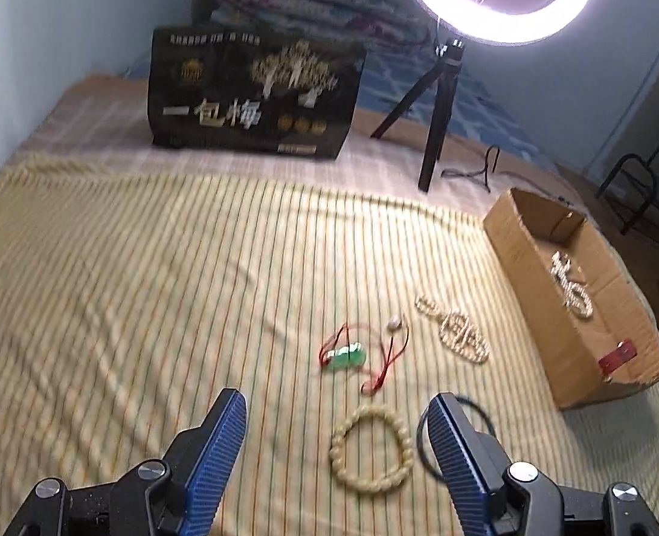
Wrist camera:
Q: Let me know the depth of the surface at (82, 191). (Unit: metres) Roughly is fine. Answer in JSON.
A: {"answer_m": 0.31}
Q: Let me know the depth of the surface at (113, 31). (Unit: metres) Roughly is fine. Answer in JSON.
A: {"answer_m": 0.50}
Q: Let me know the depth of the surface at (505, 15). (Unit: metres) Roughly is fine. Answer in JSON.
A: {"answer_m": 0.34}
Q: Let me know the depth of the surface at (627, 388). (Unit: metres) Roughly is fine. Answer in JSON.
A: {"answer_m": 0.26}
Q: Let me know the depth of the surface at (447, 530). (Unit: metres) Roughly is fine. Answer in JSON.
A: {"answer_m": 0.19}
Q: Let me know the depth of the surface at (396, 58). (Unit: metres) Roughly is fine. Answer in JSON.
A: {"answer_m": 1.06}
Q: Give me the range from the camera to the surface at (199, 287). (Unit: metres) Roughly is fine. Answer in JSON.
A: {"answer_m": 0.28}
